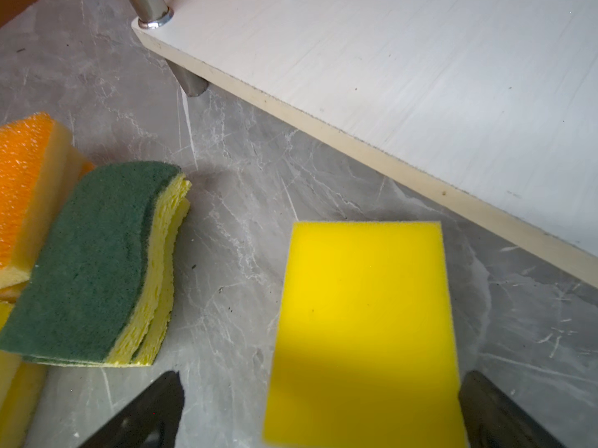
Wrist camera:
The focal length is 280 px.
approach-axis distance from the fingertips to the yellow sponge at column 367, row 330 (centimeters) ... 2
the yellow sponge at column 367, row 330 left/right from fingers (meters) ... right 0.02
